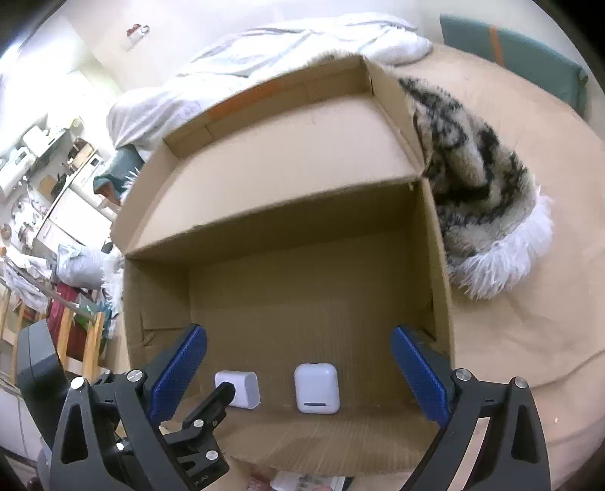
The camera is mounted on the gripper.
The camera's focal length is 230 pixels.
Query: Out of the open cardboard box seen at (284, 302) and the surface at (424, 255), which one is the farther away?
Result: The open cardboard box seen at (284, 302).
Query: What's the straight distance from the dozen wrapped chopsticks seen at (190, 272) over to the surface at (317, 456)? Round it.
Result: Not in frame.
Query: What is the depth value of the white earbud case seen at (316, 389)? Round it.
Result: Roughly 0.20 m.
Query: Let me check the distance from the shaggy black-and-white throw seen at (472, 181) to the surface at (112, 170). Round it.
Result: Roughly 0.66 m.
